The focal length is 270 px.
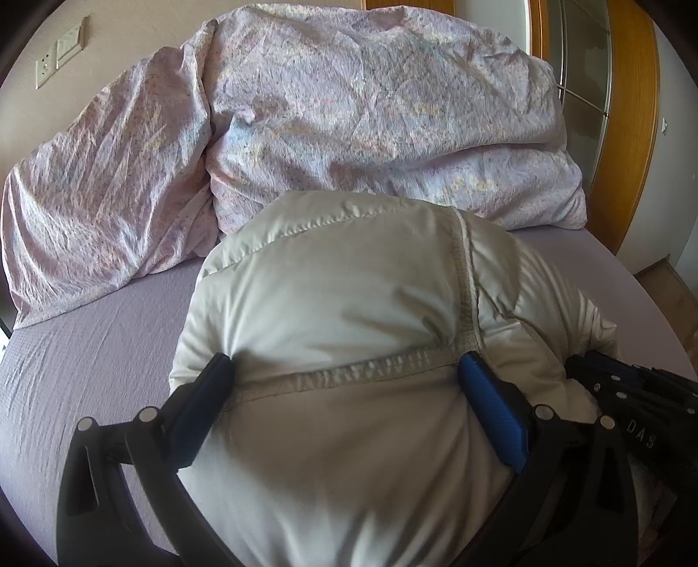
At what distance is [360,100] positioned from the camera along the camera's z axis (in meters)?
0.23

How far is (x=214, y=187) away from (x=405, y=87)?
0.24m

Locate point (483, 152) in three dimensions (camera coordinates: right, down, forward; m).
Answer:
(0.168, -0.164, 0.273)

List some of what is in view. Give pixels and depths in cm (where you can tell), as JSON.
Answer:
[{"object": "lilac bed sheet", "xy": [87, 332]}, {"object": "wooden-framed glass door", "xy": [585, 66]}, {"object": "cream puffer jacket", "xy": [340, 284]}, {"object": "crumpled pink floral duvet", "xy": [349, 109], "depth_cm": 24.0}]

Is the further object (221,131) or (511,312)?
(221,131)

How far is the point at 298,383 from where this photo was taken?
0.11m

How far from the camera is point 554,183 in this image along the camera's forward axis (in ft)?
0.95

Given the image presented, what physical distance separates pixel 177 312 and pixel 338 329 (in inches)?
8.39

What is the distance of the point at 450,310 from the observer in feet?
0.40

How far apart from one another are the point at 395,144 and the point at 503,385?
0.25 meters

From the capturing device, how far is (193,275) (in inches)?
10.96

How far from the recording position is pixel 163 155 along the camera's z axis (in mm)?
234

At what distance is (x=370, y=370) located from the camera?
11.2 centimetres

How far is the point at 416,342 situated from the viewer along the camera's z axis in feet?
0.38

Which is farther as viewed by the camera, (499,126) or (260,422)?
(499,126)

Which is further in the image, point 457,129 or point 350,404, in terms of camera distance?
point 457,129

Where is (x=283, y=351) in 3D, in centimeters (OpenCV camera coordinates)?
(-2.8, 2.9, 11.3)

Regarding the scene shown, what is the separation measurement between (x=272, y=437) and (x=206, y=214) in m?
0.27
